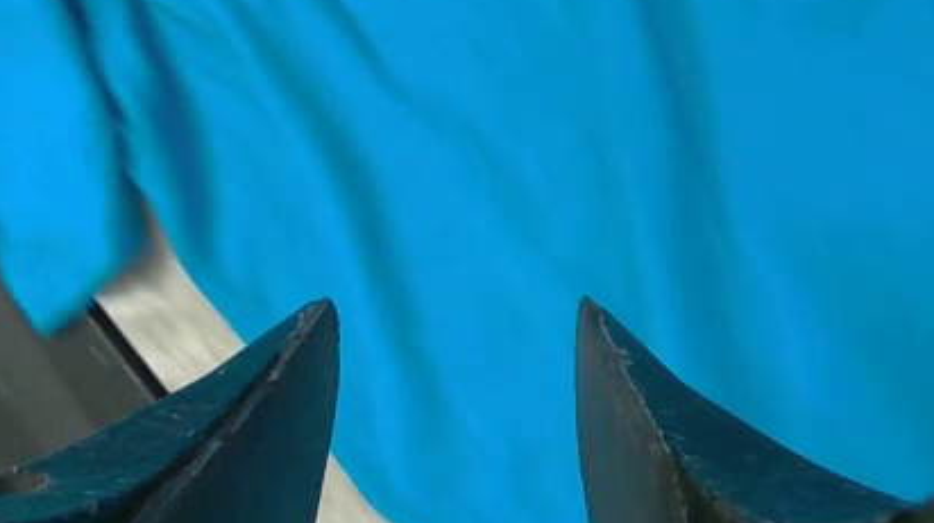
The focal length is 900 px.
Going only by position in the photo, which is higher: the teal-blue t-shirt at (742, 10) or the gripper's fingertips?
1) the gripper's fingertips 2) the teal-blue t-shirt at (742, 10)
2)
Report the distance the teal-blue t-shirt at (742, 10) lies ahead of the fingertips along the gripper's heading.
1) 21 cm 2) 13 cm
2)
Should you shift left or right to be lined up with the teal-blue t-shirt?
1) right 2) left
1)
